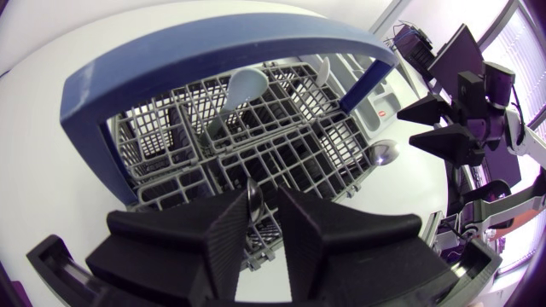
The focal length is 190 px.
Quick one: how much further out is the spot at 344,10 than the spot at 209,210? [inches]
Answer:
Approximately 29.9 inches.
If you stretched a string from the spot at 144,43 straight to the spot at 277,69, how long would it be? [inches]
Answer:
Approximately 6.7 inches.
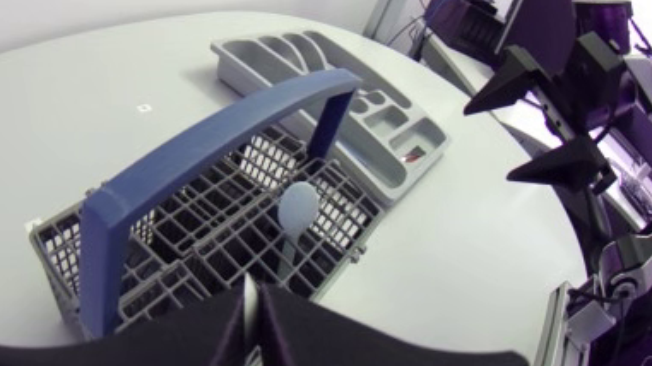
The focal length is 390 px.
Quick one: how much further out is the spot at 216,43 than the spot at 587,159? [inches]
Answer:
Approximately 11.4 inches.
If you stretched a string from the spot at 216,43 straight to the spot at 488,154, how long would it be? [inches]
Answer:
Approximately 23.3 inches.
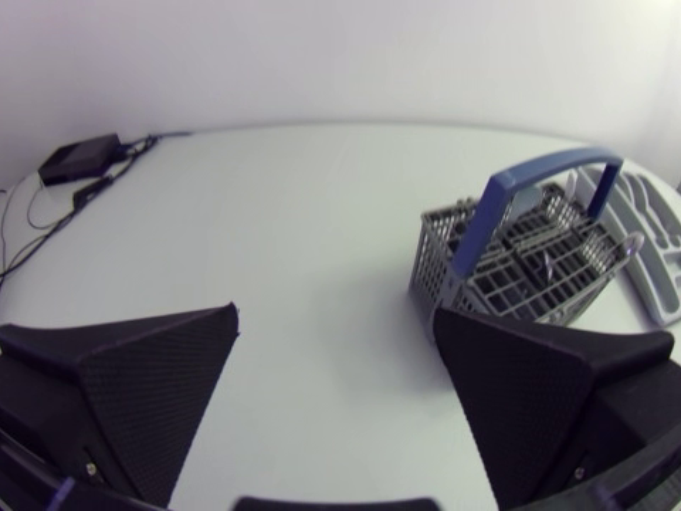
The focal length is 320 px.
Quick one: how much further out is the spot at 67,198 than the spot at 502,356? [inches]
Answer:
Approximately 18.2 inches.
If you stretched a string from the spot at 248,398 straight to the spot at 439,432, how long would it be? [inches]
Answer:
Approximately 7.6 inches.
